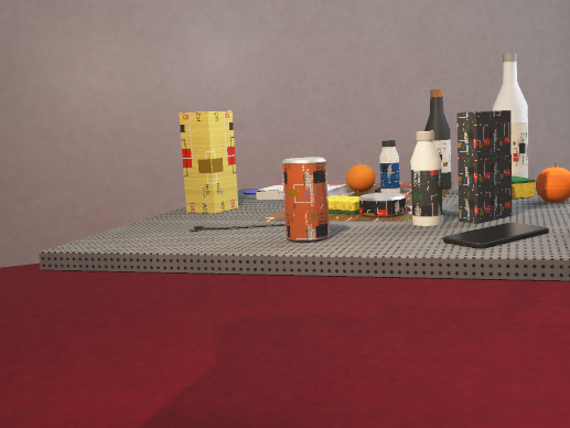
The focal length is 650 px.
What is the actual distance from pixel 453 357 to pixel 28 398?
1410mm

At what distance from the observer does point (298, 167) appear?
0.949 meters

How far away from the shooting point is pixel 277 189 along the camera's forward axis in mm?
1490

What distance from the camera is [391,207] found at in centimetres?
114.1

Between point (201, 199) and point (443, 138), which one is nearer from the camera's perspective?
point (201, 199)

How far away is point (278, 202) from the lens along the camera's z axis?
1.429m

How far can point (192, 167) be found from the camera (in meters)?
1.327

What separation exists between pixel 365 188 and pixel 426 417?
74.8cm

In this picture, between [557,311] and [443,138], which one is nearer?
[443,138]

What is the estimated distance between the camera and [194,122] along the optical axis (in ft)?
4.284

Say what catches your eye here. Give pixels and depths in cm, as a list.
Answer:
- bottle (426, 181): 103.0 cm
- can (305, 200): 95.4 cm

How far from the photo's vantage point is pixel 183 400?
2.093 metres

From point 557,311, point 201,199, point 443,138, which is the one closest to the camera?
point 201,199

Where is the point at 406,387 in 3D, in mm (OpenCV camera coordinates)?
(382, 548, 2044)

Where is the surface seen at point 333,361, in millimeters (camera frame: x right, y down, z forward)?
(172, 519, 2312)

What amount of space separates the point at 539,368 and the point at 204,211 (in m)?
1.363

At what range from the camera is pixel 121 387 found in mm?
2239

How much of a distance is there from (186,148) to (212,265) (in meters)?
0.451
